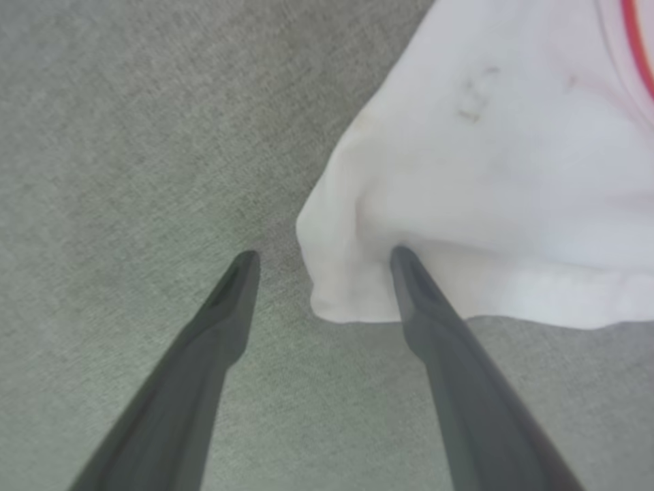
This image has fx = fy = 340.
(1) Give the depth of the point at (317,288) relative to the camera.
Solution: Around 0.112 m
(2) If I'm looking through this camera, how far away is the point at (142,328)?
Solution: Around 0.126 m
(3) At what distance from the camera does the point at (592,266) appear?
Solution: Around 0.097 m
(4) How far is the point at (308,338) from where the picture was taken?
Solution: Around 0.119 m
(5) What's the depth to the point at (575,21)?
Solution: Around 0.078 m
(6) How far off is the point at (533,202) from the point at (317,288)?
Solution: Around 0.071 m
